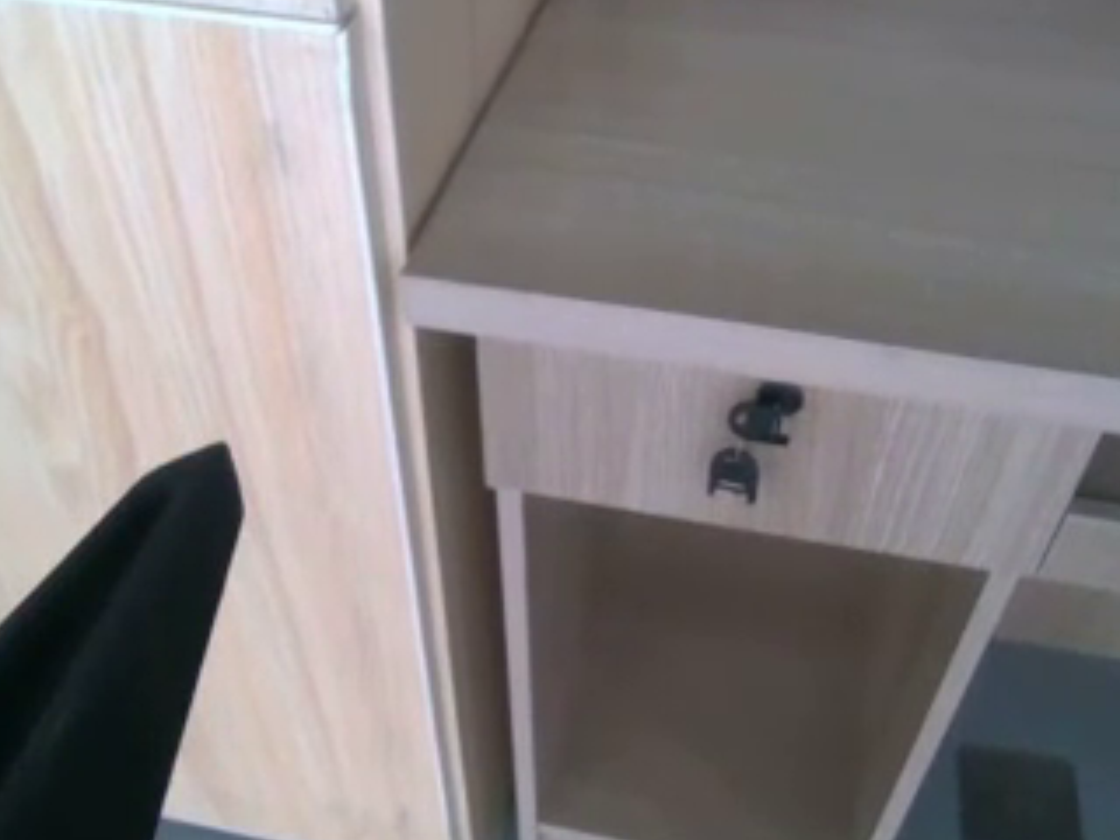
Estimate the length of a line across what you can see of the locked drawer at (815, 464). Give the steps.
Physical span ≈ 27.9 cm
Opposite edges: (484, 413), (1065, 503)
Span in the image = √((1065 - 484)² + (503 - 413)²) = 588 px
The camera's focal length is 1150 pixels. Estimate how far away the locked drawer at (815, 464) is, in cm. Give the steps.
Distance from the camera = focal length · physical span / span in the image = 1150 · 27.9 / 588 = 54.6 cm
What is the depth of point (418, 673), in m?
0.76
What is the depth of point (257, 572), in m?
0.71
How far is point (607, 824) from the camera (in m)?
0.98
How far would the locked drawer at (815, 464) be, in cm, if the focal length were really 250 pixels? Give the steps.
Distance from the camera = focal length · physical span / span in the image = 250 · 27.9 / 588 = 11.9 cm
